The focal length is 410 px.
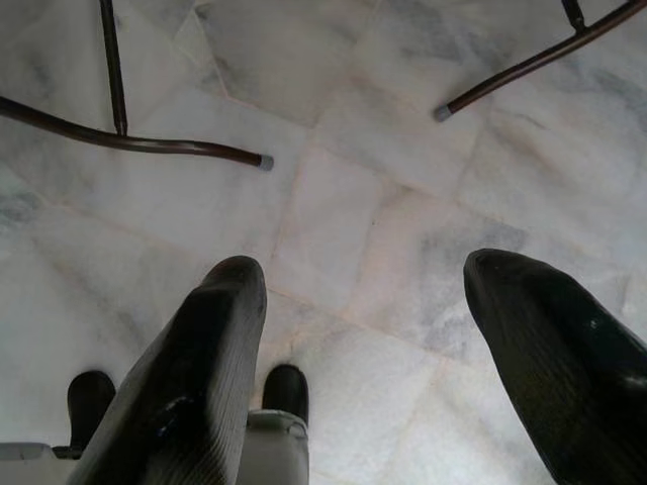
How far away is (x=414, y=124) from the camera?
76.0 centimetres

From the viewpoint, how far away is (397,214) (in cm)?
71.6

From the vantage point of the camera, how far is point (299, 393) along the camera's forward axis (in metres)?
0.628

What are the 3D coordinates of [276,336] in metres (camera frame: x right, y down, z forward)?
(-0.075, 0.169, 0.668)

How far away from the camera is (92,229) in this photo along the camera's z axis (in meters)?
0.707

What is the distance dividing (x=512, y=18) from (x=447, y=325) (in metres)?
0.649

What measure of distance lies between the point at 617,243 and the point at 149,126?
0.884m

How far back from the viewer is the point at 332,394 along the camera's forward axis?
65.0 centimetres

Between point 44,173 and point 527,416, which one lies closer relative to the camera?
point 527,416

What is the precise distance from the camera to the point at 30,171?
2.419 feet

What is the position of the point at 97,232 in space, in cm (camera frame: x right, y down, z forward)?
(-39.3, -0.3, 70.6)

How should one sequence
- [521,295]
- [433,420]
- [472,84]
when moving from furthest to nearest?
[472,84] > [433,420] > [521,295]

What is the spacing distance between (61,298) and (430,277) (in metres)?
0.626

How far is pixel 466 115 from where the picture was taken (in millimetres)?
767

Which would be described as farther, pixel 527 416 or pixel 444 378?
pixel 444 378

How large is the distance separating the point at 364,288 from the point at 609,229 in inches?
18.08

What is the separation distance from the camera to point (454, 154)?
74.5 cm

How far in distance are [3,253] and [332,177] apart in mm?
587

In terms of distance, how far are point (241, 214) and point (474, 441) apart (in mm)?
536

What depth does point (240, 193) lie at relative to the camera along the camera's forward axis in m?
0.723

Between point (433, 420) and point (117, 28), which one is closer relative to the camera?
point (433, 420)

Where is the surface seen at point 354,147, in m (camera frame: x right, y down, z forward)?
(0.059, -0.162, 0.746)

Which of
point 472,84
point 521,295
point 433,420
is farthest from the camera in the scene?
point 472,84
